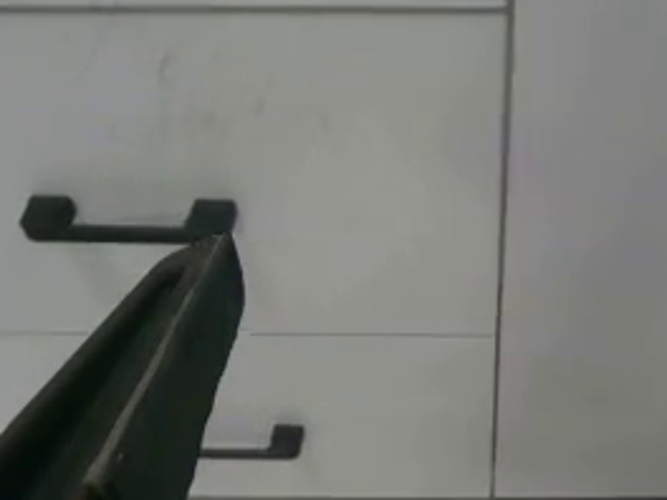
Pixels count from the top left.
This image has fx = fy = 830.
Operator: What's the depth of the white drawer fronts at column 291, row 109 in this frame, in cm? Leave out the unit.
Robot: 38
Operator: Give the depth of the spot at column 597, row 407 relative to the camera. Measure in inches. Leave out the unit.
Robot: 21
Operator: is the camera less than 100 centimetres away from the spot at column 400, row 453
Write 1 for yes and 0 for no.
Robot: 1
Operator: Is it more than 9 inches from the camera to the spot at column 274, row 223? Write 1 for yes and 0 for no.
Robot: 1
